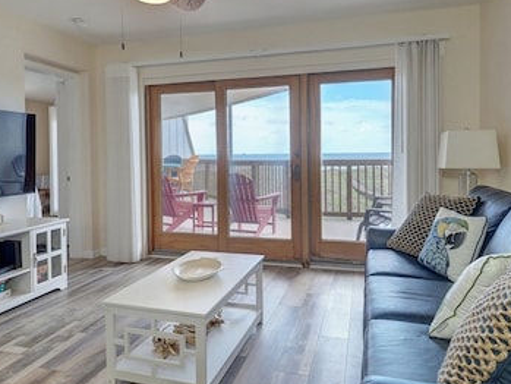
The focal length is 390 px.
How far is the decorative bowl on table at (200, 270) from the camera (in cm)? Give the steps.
Opposite edges: (174, 274), (221, 264)
True span: about 28.7 cm
Span in pixels = sqrt((221 - 174)^2 + (274 - 264)^2) = 48 px
Distance from the camera = focal length * true span / span in pixels = 390 * 28.7 / 48 = 233.2 cm
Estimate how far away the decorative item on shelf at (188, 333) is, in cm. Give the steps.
Opposite edges: (153, 350), (222, 313)
True span: about 40.5 cm
Span in pixels = sqrt((222 - 153)^2 + (350 - 313)^2) = 78 px
Distance from the camera = focal length * true span / span in pixels = 390 * 40.5 / 78 = 202.5 cm
